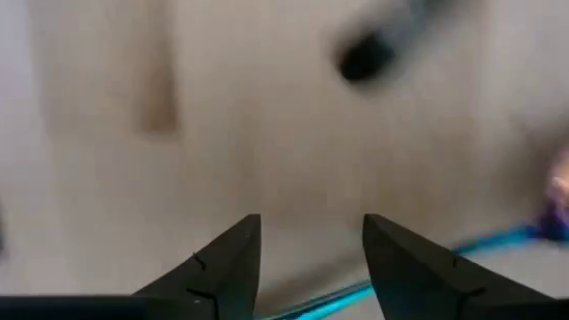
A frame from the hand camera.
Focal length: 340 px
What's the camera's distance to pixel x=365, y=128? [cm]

10.9 cm or so.

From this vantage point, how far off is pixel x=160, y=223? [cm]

Depth: 11.8 cm.

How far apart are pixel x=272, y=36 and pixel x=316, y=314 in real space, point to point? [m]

About 0.097 m.

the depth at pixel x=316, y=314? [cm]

Somewhere near 12.1 cm.

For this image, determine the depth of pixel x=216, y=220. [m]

Somewhere near 0.117 m.

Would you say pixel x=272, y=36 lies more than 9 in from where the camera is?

nope

